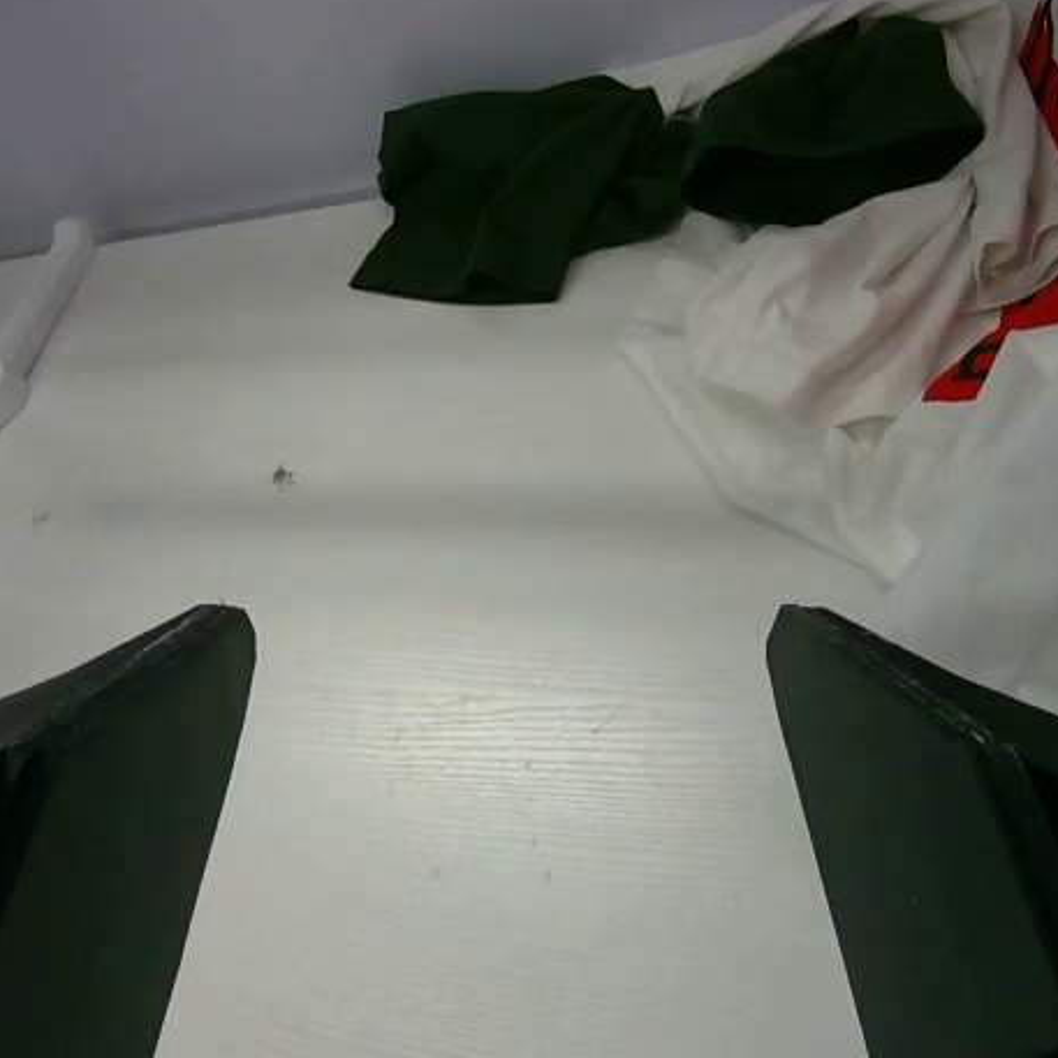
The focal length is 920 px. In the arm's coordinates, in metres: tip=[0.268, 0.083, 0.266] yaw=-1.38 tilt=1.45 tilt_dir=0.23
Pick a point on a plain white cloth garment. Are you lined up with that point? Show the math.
Plain white cloth garment: at (1047, 538)
Going straight down, the gripper lands at: (737, 907)
Error right in the image ≈ 0.102 m
Error up in the image ≈ 0.040 m
Image right, in the arm's axes = (cos(yaw), sin(yaw)) = (cos(-1.38), sin(-1.38)) = (0.190, -0.982)
Image up, in the arm's axes = (-sin(yaw), cos(yaw)) = (0.982, 0.190)
Move = error right × image right + error up × image up = 0.102 × (0.190, -0.982) + 0.040 × (0.982, 0.190) = (0.059, -0.093) m
Target = tip + move = (0.268, 0.083) + (0.059, -0.093) = (0.327, -0.010) m
Length of the move = √(0.059² + (-0.093)²) = 0.110 m
Lined up (within 0.02 m)? 0.110 ≥ 0.02, so no
